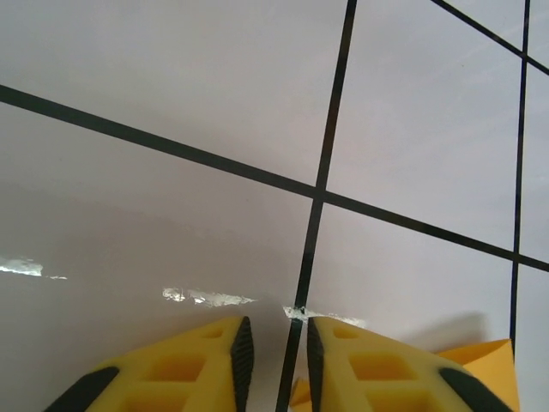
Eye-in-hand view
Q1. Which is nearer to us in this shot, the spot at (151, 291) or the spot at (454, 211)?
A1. The spot at (151, 291).

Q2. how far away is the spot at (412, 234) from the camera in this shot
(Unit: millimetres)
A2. About 124 mm.

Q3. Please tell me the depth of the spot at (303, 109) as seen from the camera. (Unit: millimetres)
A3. About 113 mm.

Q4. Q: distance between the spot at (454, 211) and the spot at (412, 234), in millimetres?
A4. About 25 mm.

